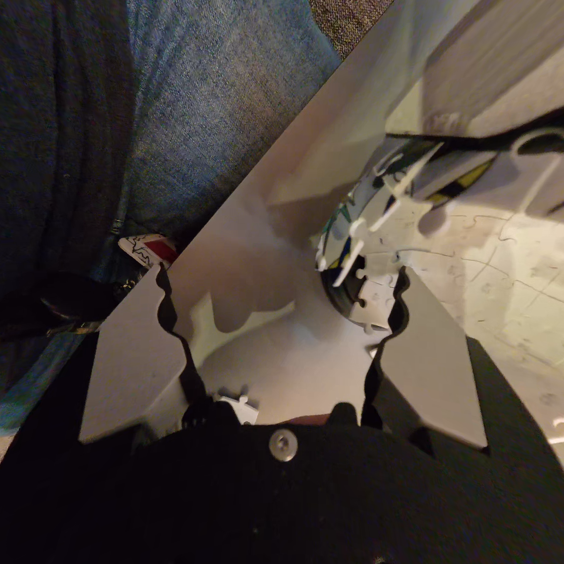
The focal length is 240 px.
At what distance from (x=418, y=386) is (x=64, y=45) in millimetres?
186

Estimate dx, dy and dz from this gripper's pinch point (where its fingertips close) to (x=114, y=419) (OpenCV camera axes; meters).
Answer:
(-0.041, 0.048, -0.095)

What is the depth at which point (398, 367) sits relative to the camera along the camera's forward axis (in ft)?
0.231

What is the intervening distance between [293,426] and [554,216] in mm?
60

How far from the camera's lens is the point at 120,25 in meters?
0.114

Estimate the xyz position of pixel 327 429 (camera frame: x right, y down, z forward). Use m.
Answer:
(0.010, 0.033, 0.052)

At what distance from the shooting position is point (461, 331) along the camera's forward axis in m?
0.083

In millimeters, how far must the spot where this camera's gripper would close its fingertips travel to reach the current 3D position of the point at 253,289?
27

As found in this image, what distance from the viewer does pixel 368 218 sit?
65 mm

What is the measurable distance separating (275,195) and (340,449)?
123 mm

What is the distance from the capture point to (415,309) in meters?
0.093

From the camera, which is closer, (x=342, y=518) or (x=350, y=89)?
(x=342, y=518)

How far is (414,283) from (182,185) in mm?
162

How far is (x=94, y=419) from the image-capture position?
57mm

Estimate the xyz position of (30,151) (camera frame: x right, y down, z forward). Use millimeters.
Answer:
(-97, -50, 91)

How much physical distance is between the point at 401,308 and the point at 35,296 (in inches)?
5.69

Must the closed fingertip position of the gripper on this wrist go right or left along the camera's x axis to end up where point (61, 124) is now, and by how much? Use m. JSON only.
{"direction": "left", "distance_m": 0.098}

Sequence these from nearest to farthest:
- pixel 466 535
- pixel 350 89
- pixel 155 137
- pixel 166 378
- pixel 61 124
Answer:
1. pixel 466 535
2. pixel 166 378
3. pixel 61 124
4. pixel 350 89
5. pixel 155 137

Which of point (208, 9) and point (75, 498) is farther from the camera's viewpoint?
point (208, 9)

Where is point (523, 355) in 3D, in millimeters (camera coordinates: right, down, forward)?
(114, 35, 111)

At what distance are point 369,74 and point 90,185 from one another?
6.26 inches

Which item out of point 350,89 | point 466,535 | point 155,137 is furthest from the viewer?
point 155,137

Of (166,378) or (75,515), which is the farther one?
(166,378)

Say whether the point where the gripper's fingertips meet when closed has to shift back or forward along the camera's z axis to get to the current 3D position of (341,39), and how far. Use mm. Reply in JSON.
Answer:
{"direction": "forward", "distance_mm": 547}

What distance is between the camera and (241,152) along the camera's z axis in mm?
163

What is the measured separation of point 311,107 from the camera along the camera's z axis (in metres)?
0.127

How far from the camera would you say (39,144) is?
9.4 cm
